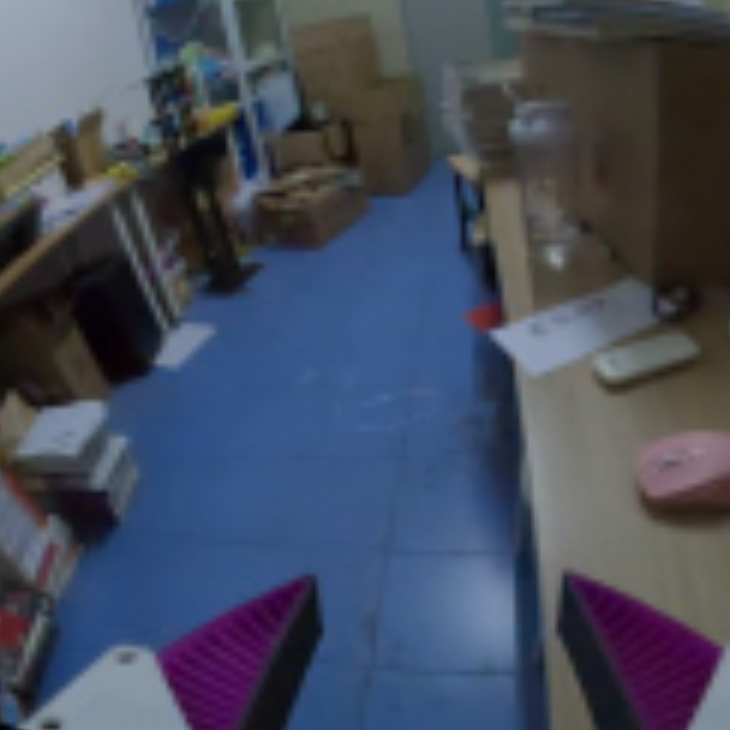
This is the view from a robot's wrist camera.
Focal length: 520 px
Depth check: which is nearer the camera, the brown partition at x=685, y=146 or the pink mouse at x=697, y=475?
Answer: pink mouse
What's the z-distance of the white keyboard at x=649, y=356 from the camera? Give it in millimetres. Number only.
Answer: 464
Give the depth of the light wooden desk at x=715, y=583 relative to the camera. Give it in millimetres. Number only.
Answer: 282
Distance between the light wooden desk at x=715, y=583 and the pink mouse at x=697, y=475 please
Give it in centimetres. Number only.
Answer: 8.5
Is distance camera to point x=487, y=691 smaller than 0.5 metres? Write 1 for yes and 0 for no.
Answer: 0
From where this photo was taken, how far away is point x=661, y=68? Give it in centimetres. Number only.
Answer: 40.6
